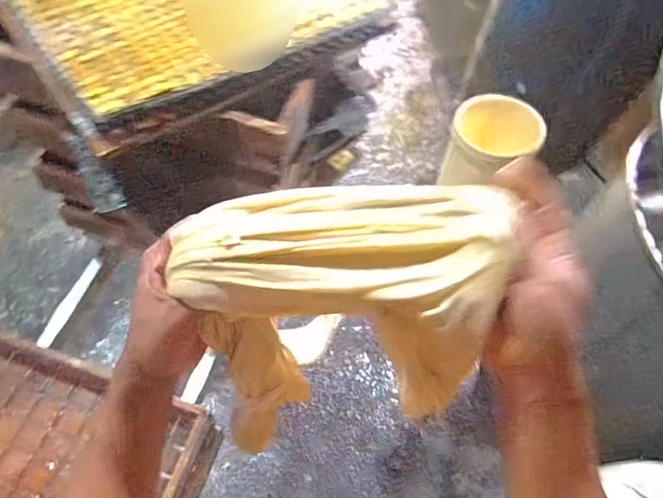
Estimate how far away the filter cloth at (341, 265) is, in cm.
34.0
